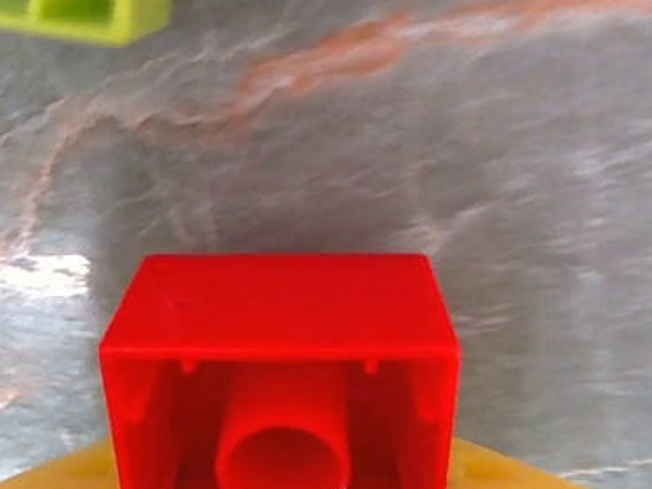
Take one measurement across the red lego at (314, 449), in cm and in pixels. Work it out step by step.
Real span ~ 3.1 cm
Endpoints: (116, 449), (449, 449)
Span in pixels = 449 - 116 = 333 px
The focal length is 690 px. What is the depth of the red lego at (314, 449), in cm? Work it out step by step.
Depth = focal length * real span / span in pixels = 690 * 3.1 / 333 = 6.4 cm
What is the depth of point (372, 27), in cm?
7.9
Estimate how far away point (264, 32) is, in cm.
7.9
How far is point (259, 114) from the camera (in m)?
0.08
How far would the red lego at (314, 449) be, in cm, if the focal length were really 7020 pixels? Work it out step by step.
Depth = focal length * real span / span in pixels = 7020 * 3.1 / 333 = 65.4 cm
